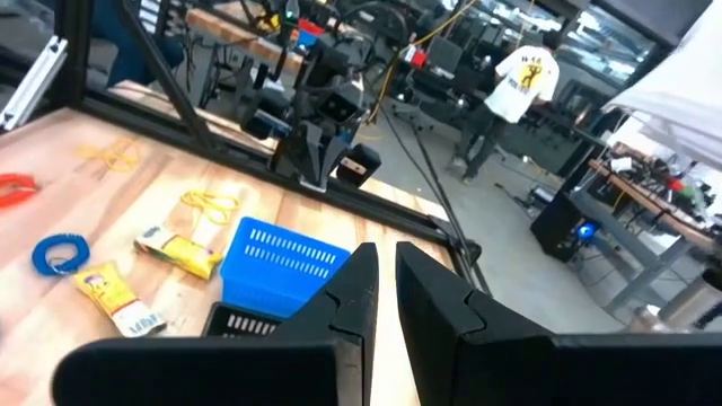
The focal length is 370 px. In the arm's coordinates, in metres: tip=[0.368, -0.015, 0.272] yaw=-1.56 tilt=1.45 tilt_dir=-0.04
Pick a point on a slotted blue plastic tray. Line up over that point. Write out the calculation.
Slotted blue plastic tray: at (279, 265)
Going straight down, the gripper lands: below the image
Gap right in the image ≈ -0.015 m
Gap up in the image ≈ 0.306 m
Image right, in the arm's axes = (cos(yaw), sin(yaw)) = (cos(-1.56), sin(-1.56)) = (0.011, -1.000)
Image up, in the arm's axes = (-sin(yaw), cos(yaw)) = (1.000, 0.011)
Move = gap right · image right + gap up · image up = -0.015 · (0.011, -1.000) + 0.306 · (1.000, 0.011) = (0.306, 0.018) m
Goal = tip + move = (0.368, -0.015) + (0.306, 0.018) = (0.674, 0.003) m
Length of the move = √(0.306² + 0.018²) = 0.307 m
Lined up before moving (within 0.02 m)? 0.307 ≥ 0.02, so no
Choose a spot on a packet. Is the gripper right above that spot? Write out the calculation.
Packet: at (98, 281)
Going straight down, the gripper lands: below the image
Gap right in the image ≈ -0.175 m
Gap up in the image ≈ 0.181 m
Image right, in the arm's axes = (cos(yaw), sin(yaw)) = (cos(-1.56), sin(-1.56)) = (0.011, -1.000)
Image up, in the arm's axes = (-sin(yaw), cos(yaw)) = (1.000, 0.011)
Move = gap right · image right + gap up · image up = -0.175 · (0.011, -1.000) + 0.181 · (1.000, 0.011) = (0.179, 0.177) m
Goal = tip + move = (0.368, -0.015) + (0.179, 0.177) = (0.547, 0.162) m
Length of the move = √(0.179² + 0.177²) = 0.252 m
Lined up (within 0.02 m)? 0.252 ≥ 0.02, so no
